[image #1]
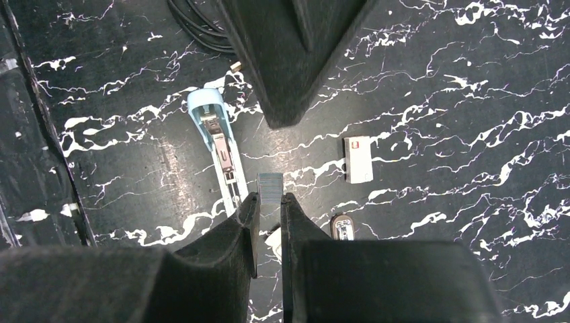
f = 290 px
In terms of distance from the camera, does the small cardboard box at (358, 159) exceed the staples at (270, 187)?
Yep.
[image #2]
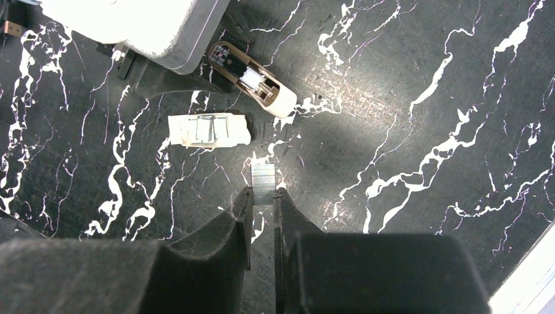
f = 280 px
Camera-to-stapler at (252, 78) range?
Somewhere near 9.6 inches.
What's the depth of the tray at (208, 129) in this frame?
10.5 inches.
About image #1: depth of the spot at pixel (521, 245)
It's about 16.2 inches away.
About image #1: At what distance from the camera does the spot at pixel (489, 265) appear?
Somewhere near 16.0 inches.
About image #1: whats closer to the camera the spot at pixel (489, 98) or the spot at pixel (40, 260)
Going with the spot at pixel (40, 260).
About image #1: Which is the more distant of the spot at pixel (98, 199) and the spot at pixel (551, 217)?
the spot at pixel (551, 217)
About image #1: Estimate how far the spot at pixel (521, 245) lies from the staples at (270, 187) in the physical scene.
Around 17.6 inches.
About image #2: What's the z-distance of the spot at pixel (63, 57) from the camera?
The camera is 11.7 inches from the spot at pixel (63, 57).
